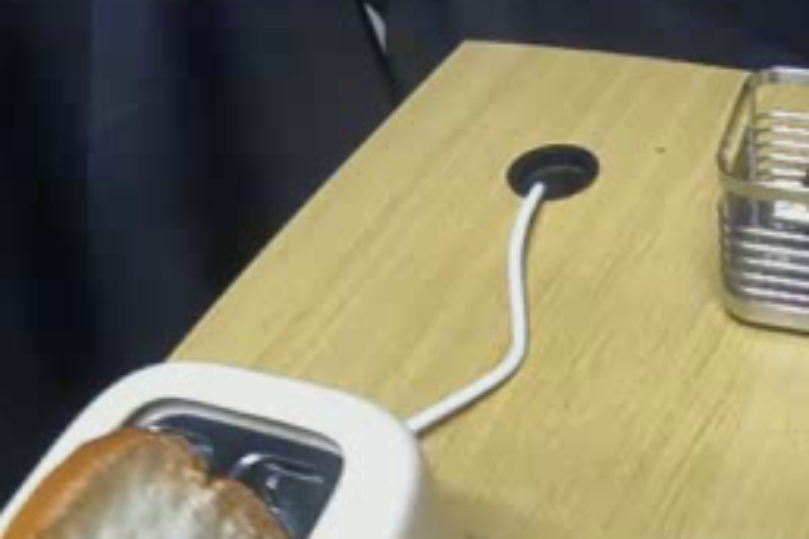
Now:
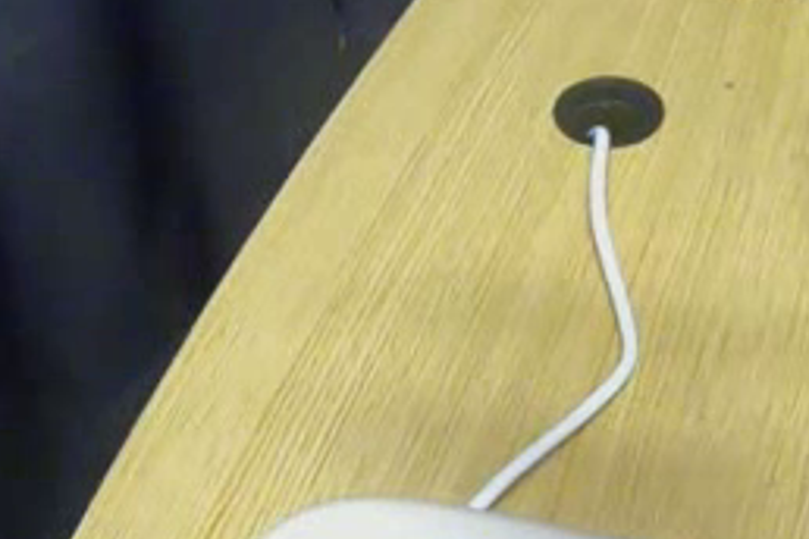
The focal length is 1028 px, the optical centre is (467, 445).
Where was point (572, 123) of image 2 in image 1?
[519, 181]
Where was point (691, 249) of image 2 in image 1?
[590, 278]
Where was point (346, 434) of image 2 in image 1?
hidden
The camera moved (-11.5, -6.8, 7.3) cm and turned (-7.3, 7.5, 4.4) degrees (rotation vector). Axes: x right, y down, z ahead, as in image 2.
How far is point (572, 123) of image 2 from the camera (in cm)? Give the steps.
Match in image 1: (519, 181)
Lens distortion: too large to triangulate
Depth ~ 49.9 cm
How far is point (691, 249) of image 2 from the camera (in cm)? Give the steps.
Match in image 1: (590, 278)
Lens distortion: too large to triangulate
Depth ~ 44.9 cm
